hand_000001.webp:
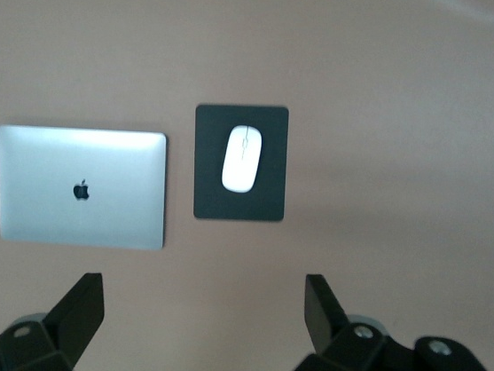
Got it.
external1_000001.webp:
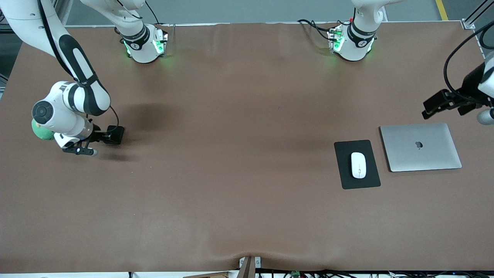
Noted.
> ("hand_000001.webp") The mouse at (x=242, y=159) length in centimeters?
Roughly 11.8 centimeters
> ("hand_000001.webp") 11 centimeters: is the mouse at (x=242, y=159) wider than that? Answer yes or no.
No
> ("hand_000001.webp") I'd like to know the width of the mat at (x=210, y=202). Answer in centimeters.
Roughly 16.4 centimeters
